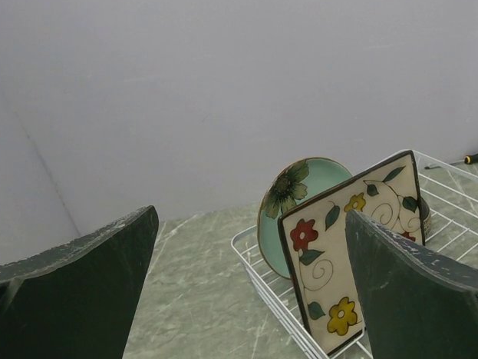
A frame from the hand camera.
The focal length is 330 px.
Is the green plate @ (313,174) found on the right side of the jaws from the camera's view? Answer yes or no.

Yes

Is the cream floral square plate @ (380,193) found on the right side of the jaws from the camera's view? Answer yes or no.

Yes

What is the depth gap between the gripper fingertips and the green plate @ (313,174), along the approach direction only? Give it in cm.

25.2 cm

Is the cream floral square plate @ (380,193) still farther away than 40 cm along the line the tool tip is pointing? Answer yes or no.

No

